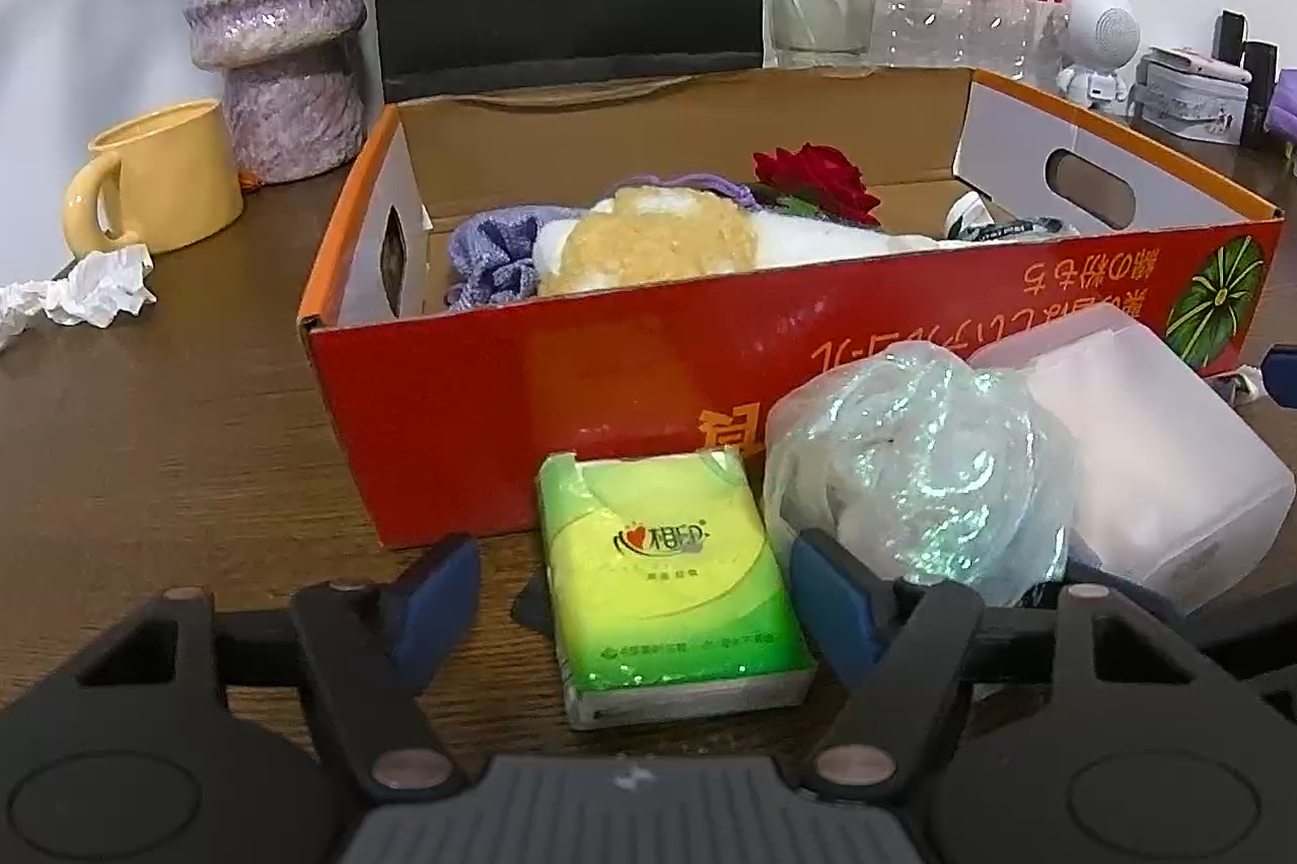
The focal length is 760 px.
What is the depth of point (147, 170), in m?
0.37
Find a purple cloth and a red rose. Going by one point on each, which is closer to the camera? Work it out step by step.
Purple cloth: pixel (490, 246), depth ≈ 27.0 cm
Red rose: pixel (817, 173), depth ≈ 30.7 cm
Depths: 27.0 < 30.7
Closer to the camera: purple cloth
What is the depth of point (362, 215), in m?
0.23
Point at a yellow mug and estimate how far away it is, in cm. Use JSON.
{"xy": [163, 177], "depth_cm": 37.9}
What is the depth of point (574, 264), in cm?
19.2
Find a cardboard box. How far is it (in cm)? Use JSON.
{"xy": [450, 411], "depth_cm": 17.1}
